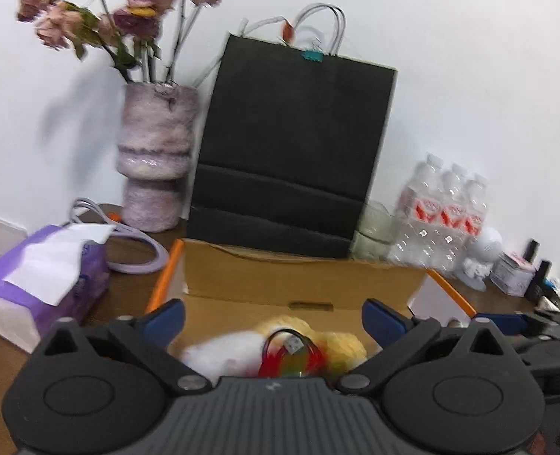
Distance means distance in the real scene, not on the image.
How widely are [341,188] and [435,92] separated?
0.29 m

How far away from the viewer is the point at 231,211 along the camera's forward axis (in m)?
0.41

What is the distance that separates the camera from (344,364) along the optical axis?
6.84 inches

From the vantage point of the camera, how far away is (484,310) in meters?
0.41

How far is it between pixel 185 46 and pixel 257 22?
0.452ft

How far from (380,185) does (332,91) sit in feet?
0.73

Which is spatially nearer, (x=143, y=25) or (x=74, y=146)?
(x=143, y=25)

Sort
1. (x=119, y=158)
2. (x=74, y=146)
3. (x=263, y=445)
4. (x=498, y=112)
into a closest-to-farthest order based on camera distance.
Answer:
1. (x=263, y=445)
2. (x=119, y=158)
3. (x=498, y=112)
4. (x=74, y=146)

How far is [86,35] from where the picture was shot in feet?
0.82

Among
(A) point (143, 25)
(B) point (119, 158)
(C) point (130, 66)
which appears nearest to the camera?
(A) point (143, 25)

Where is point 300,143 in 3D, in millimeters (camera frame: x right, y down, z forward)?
(29, -117, 377)

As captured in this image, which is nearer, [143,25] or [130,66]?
[143,25]

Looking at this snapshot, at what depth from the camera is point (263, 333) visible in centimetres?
19.8

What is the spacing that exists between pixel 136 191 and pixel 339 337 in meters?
0.37

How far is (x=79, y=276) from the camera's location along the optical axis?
199 millimetres

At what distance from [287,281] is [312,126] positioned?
21.3 centimetres

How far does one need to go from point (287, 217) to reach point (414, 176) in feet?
0.87

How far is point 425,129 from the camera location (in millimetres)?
457

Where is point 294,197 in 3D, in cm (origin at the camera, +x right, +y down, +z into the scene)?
(2.1, -4.3, 40.0)

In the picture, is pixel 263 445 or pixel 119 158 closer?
pixel 263 445

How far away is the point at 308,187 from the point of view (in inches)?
15.50

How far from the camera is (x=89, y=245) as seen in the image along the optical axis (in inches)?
8.41

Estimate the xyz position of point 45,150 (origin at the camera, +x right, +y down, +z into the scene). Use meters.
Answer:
(-0.572, -0.193, 0.483)
